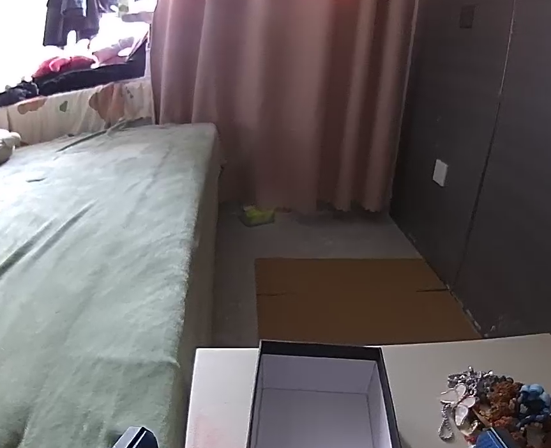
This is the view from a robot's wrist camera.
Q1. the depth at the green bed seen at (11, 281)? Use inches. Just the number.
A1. 19.4

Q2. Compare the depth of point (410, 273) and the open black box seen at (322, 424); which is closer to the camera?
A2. open black box seen at (322, 424)

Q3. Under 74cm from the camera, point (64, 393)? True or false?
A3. true

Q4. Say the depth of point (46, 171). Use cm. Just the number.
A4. 104.9

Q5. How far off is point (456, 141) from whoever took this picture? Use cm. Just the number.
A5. 123.1

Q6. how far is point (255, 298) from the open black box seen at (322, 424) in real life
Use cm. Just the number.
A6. 91.6

